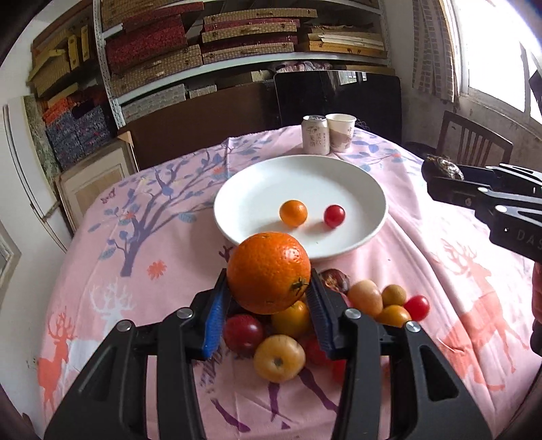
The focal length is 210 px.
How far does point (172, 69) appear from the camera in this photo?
797mm

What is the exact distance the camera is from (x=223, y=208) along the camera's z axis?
11.91 inches

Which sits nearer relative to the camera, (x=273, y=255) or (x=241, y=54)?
(x=273, y=255)

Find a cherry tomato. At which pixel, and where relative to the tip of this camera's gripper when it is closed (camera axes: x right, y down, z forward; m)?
(334, 216), offset (0.086, -0.044, 0.129)

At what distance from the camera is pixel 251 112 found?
3.479ft

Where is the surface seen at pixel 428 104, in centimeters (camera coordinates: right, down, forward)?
(111.8, -83.4, 95.1)

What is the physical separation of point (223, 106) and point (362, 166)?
91.8 centimetres

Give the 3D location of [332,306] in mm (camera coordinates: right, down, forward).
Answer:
(27, 34, 79)

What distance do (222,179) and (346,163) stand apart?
10.08 inches

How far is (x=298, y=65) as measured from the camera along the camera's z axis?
101.0 cm

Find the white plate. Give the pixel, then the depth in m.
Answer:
(366, 190), 0.307 m

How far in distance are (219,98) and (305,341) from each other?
1.172m

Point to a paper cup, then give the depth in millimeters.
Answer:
(341, 132), 427 millimeters

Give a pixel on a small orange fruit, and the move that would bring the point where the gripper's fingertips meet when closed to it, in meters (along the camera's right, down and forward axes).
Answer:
[293,212], offset (0.033, -0.048, 0.140)

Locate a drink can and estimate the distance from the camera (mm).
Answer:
(316, 134), 422 mm

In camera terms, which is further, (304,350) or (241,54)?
(241,54)

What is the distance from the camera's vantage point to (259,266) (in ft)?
0.308

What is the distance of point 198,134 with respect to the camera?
1.050m

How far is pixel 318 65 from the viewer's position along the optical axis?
3.534 feet

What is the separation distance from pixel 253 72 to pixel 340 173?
3.419 ft

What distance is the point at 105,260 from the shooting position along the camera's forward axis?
0.287m

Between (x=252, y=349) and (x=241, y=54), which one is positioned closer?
(x=252, y=349)
